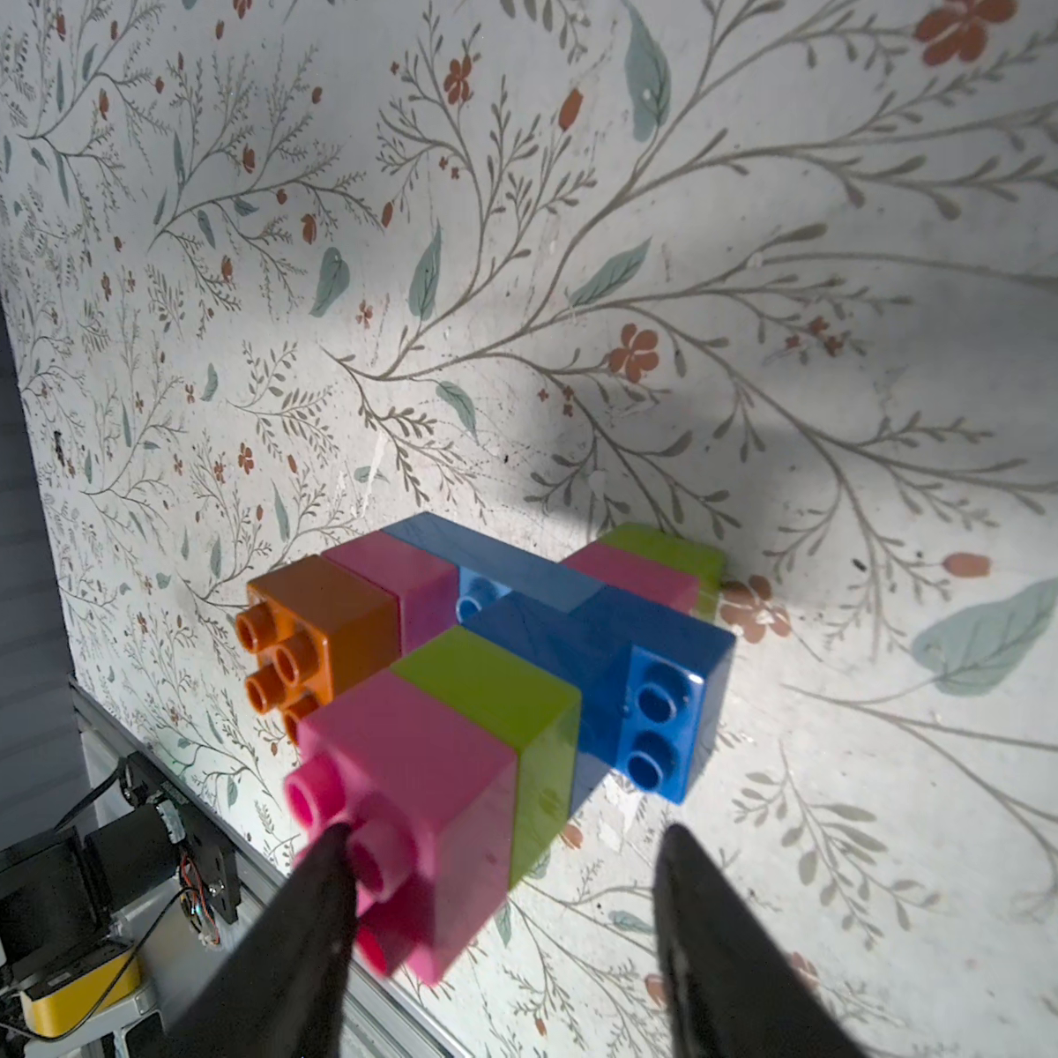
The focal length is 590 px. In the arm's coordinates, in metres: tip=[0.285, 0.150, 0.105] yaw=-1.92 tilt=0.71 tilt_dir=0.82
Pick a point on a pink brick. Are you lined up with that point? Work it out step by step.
Pink brick: at (424, 789)
Spot straight below the gripper: (518, 855)
Gap right in the picture ≈ -0.009 m
Gap up in the picture ≈ 0.015 m
Picture right, in the arm's axes = (cos(yaw), sin(yaw)) = (cos(-1.92), sin(-1.92)) = (-0.342, -0.940)
Picture up, in the arm's axes = (-sin(yaw), cos(yaw)) = (0.940, -0.342)
Move = gap right * picture right + gap up * picture up = -0.009 * (-0.342, -0.940) + 0.015 * (0.940, -0.342) = (0.017, 0.003) m
Target = tip + move = (0.285, 0.150) + (0.017, 0.003) = (0.302, 0.153) m
Length of the move = sqrt(0.017^2 + 0.003^2) = 0.017 m
Lined up (within 0.02 m)? 0.017 < 0.02, so yes
